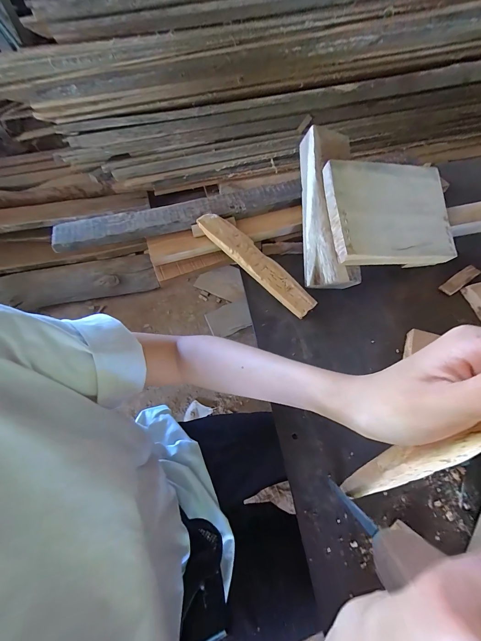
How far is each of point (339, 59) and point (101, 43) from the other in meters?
0.900

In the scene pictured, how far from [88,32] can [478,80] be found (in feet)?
4.815

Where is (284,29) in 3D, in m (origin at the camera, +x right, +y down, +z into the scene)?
(0.167, -1.095, 1.067)

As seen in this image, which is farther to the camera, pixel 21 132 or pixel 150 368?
pixel 21 132

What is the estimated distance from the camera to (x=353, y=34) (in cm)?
108.1

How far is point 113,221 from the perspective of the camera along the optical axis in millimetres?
437

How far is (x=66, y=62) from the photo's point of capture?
3.611ft

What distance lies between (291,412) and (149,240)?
0.325 metres

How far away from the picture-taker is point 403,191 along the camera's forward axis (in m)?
0.380

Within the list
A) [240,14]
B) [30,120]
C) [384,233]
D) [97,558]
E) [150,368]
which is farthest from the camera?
[30,120]

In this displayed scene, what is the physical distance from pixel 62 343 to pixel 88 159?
141.4 centimetres

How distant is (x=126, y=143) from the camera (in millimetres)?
1235

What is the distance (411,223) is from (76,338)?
0.427 m

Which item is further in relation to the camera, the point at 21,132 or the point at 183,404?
the point at 21,132

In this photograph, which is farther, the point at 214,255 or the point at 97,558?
the point at 214,255

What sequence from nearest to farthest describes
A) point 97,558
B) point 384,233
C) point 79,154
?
point 97,558 < point 384,233 < point 79,154

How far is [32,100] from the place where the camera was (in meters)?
1.122

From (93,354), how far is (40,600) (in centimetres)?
16.9

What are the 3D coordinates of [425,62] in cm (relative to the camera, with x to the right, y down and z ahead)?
(71.1, -99.1, 108.9)

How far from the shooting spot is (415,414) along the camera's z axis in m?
0.139

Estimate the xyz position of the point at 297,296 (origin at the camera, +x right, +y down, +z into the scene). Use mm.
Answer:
(78, -33, 392)

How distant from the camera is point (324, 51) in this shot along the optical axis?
1.088m

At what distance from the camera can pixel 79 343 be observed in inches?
10.46
